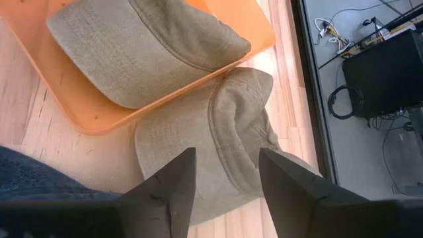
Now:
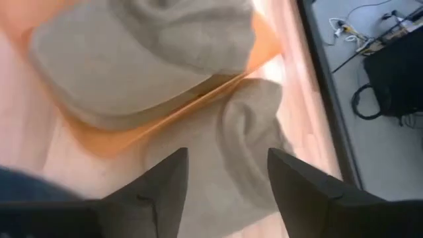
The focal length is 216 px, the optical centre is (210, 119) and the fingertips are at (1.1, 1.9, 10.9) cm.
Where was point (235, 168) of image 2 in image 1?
[225, 153]
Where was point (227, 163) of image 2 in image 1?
[217, 148]
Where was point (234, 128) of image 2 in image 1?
[226, 115]
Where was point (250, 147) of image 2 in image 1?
[239, 134]
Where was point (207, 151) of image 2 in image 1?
[199, 135]
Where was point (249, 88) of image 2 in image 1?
[241, 76]
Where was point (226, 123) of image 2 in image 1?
[218, 110]
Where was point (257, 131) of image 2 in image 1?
[247, 119]
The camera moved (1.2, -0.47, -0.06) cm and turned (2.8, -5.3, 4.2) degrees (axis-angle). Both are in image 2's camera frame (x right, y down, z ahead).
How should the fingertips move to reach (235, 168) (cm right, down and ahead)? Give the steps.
In image 1: (225, 153)
Lens distortion: small
With the camera's turn undone = (225, 153) rotated by (-2.8, 5.3, -4.2) degrees = (248, 162)
Disparity in x = 248 - 235 = 13 px
Pixels from centre = 248 - 210 = 38 px
Depth = (focal length × move right - pixels from centre × move ahead) / disparity = (216 × 1.2 - 38 × (-0.06)) / 13 = (259.2 - (-2.28)) / 13 = 261.48 / 13 = 20.1 cm
Right of the camera = (x - centre x) × depth / focal length = (235 - 210) × 20.1 / 216 = 2.3 cm
Down from the camera = (y - centre y) × depth / focal length = (168 - 119) × 20.1 / 216 = 4.6 cm
From the fingertips = (right, down, depth) - fingertips = (2.3, 4.6, 20.1) - (1.1, 1.9, 10.9) = (1.2, 2.7, 9.2) cm
Would closing now pinch that exact spot? no
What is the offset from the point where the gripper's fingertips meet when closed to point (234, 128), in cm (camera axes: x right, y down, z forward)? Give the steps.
In image 1: (226, 115)
Lens distortion: small
With the camera's turn undone = (226, 115) rotated by (-2.8, 5.3, -4.2) degrees = (246, 124)
Disparity in x = 246 - 234 = 12 px
Pixels from centre = 246 - 210 = 36 px
Depth = (focal length × move right - pixels from centre × move ahead) / disparity = (216 × 1.2 - 36 × (-0.06)) / 12 = (259.2 - (-2.16)) / 12 = 261.36 / 12 = 21.8 cm
Right of the camera = (x - centre x) × depth / focal length = (234 - 210) × 21.8 / 216 = 2.4 cm
Down from the camera = (y - centre y) × depth / focal length = (128 - 119) × 21.8 / 216 = 0.9 cm
From the fingertips = (right, down, depth) - fingertips = (2.4, 0.9, 21.8) - (1.1, 1.9, 10.9) = (1.3, -1.0, 10.9) cm
Would closing now pinch that exact spot? no
